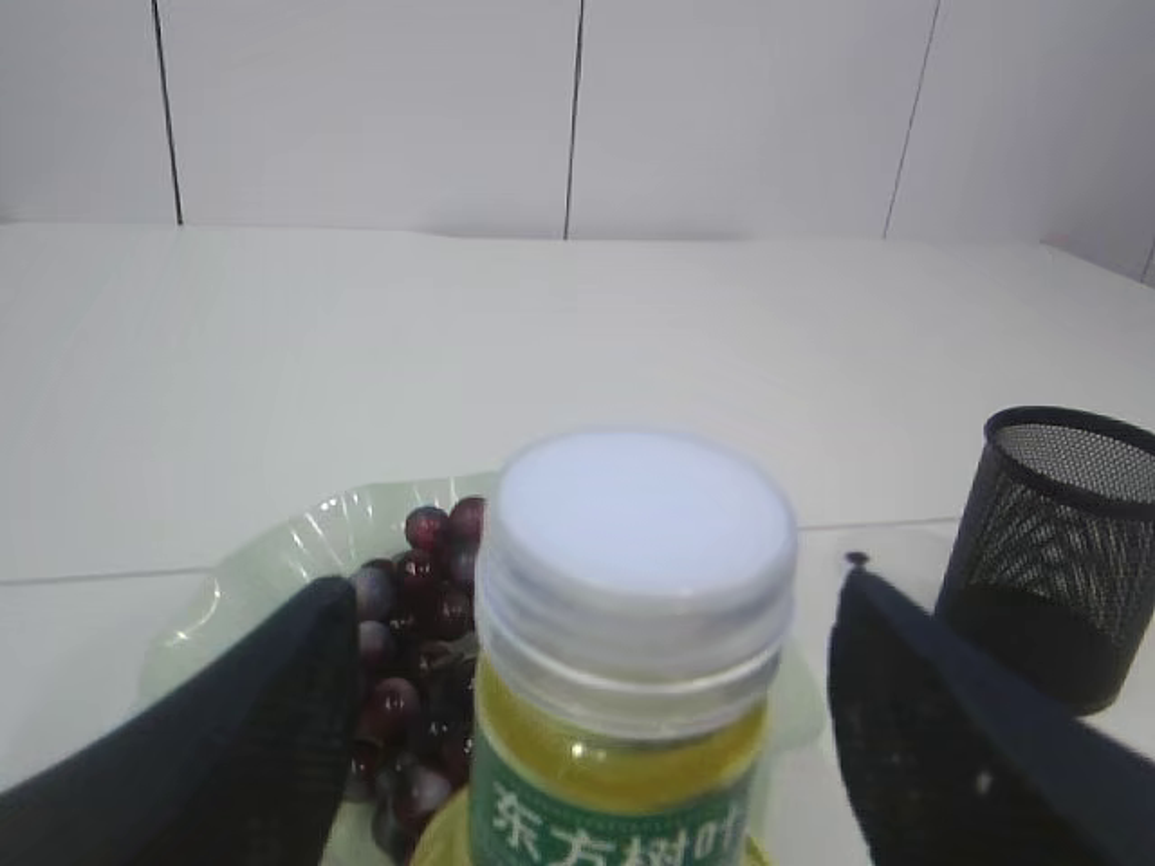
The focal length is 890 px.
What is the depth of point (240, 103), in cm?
85.6
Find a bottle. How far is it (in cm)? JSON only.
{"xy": [636, 560], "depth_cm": 9.8}
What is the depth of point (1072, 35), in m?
0.988
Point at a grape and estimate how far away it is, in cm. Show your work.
Location: (426, 524)
Edge pixels: (426, 506), (426, 551)
Span in the image = 551 − 506 = 45 px
Actual span ≈ 1.8 cm
Distance = focal length × actual span / span in the image = 890 × 1.8 / 45 = 35.6 cm
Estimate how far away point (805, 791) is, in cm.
32.5
